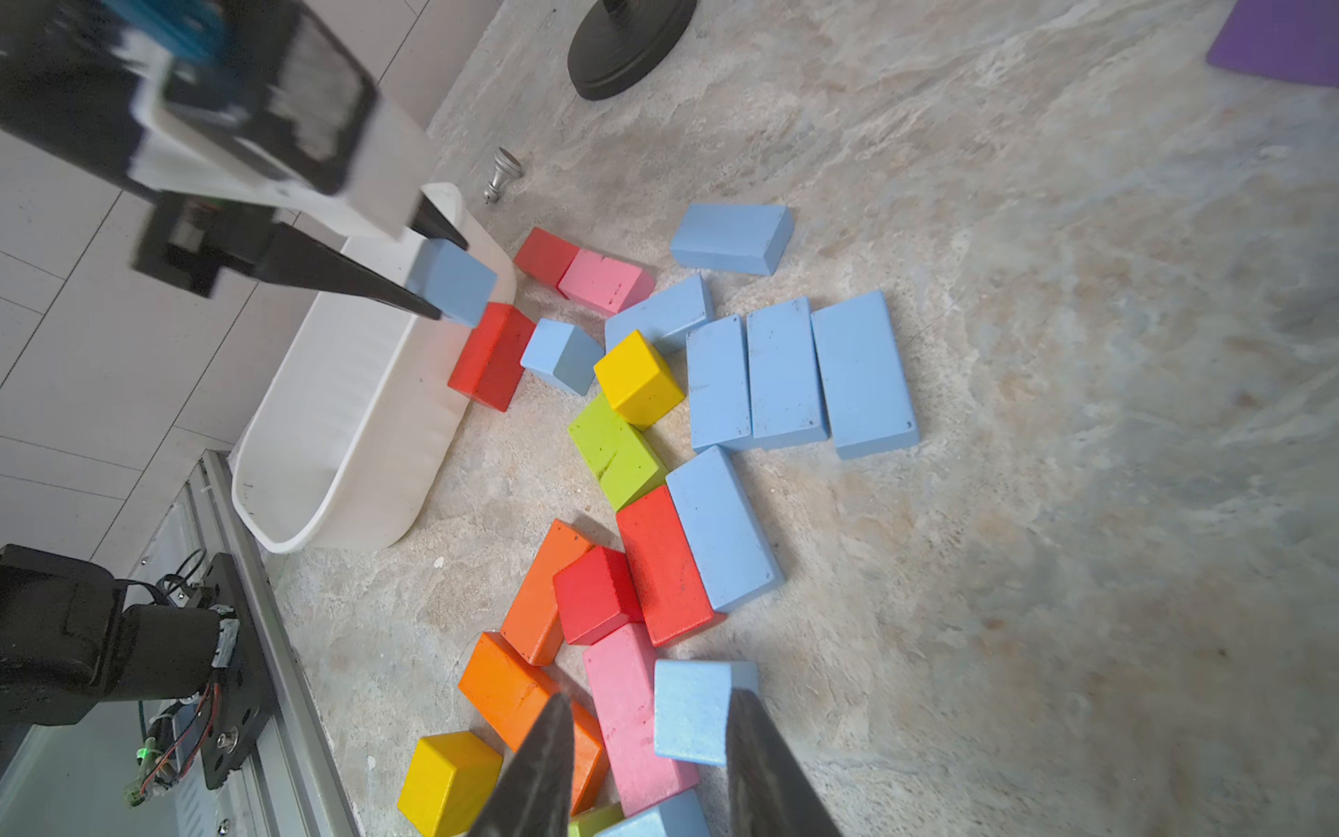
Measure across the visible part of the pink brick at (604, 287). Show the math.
Real span ≈ 3.2 cm
Edges: (594, 309), (618, 261)
Apparent span = √((618 - 594)² + (309 - 261)²) = 54 px
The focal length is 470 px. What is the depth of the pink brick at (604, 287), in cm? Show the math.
Distance from the camera = focal length · real span / apparent span = 470 · 3.2 / 54 = 27.9 cm
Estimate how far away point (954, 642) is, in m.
0.158
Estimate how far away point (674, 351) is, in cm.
25.8
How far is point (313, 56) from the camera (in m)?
0.109
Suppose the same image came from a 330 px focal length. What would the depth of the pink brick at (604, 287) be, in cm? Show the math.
Distance from the camera = focal length · real span / apparent span = 330 · 3.2 / 54 = 19.6 cm
